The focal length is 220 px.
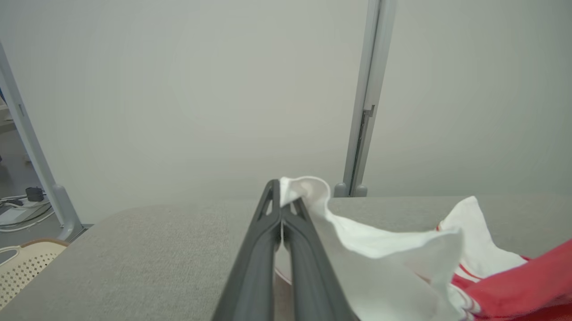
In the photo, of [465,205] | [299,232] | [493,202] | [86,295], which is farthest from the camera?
[493,202]

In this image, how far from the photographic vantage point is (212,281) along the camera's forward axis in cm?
24.6

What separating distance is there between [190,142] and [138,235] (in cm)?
39.6

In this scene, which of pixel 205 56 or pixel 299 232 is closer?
pixel 299 232

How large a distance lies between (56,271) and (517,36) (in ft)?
3.605

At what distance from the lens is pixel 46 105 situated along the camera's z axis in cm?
59.4

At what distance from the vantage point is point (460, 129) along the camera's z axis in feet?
2.181

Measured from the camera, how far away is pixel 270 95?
622mm

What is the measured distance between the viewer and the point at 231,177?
723mm

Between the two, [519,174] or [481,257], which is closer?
[481,257]

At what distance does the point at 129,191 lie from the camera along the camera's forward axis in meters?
0.732

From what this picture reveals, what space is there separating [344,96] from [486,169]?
0.566 metres

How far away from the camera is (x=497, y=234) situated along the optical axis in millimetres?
323

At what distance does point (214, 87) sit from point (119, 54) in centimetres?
26.0

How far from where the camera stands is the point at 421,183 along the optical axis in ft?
2.434

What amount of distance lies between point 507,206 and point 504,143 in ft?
1.344

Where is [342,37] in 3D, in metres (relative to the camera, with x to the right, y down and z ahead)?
(0.149, -0.354, 0.568)

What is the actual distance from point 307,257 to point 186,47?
2.186ft

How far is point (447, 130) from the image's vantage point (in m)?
0.666

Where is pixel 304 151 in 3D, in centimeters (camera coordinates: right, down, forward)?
(5.9, -6.1, 69.6)

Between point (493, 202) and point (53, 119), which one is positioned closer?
point (493, 202)

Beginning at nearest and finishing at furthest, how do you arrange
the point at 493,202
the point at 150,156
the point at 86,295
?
the point at 86,295 → the point at 493,202 → the point at 150,156

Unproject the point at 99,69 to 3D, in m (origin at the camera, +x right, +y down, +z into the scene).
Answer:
(-0.509, -0.276, 0.570)
